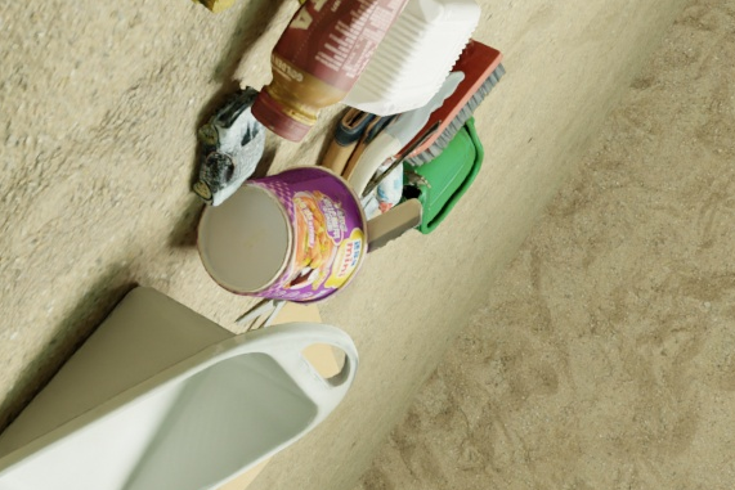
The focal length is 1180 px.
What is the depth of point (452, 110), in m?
1.129
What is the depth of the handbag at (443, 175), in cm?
132.4
